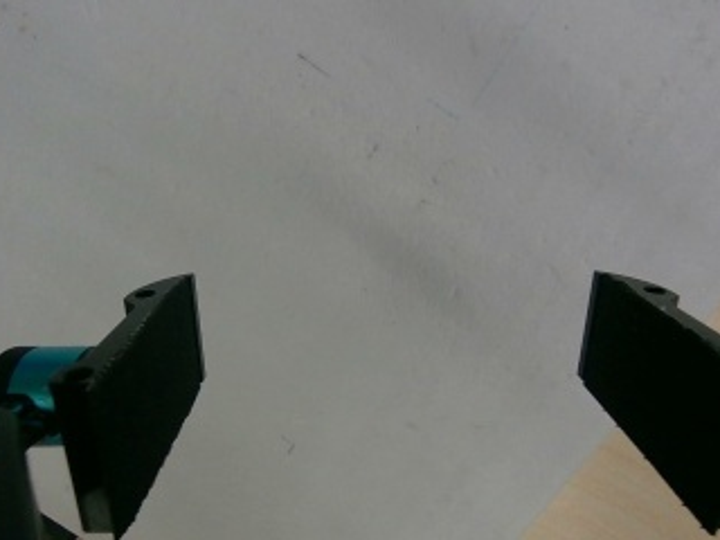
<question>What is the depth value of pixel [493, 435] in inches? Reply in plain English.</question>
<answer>Pixel [493, 435] sits about 8.0 inches away.</answer>
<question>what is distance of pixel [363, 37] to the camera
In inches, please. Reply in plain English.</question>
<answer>Roughly 7.2 inches.</answer>
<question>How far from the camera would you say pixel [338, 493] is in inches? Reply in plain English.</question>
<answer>The camera is 8.3 inches from pixel [338, 493].</answer>
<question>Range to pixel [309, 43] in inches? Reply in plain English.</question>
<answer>7.2 inches, roughly.</answer>
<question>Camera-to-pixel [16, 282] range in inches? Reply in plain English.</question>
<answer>It's about 8.0 inches away.</answer>
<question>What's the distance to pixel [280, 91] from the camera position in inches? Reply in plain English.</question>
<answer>It's 7.4 inches away.</answer>
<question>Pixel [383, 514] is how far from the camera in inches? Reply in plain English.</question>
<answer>Around 8.3 inches.</answer>
